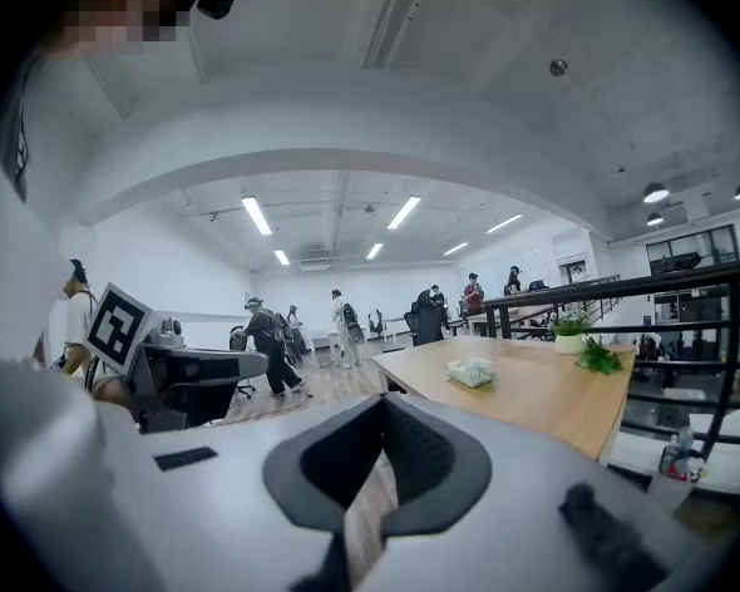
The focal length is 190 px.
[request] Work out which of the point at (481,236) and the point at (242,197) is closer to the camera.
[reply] That's the point at (242,197).
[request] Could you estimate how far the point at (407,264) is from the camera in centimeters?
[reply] It's roughly 603 centimetres from the lens.
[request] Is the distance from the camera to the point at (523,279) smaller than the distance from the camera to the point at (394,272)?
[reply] yes
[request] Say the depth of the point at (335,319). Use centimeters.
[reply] Roughly 411 centimetres from the viewpoint.
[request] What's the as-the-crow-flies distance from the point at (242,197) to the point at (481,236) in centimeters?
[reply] ~605 centimetres
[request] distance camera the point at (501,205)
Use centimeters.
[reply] 407 centimetres, roughly.
